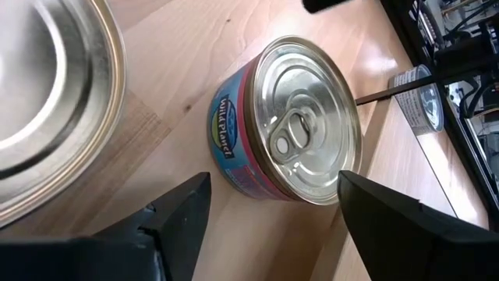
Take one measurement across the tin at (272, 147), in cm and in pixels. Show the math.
Real size ≈ 8.9 cm
Endpoints: (230, 182), (347, 87)
Apparent size = √((347 − 230)² + (182 − 87)²) = 151 px
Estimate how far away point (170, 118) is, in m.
0.125
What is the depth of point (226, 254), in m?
0.132
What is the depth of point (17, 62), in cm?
9.1
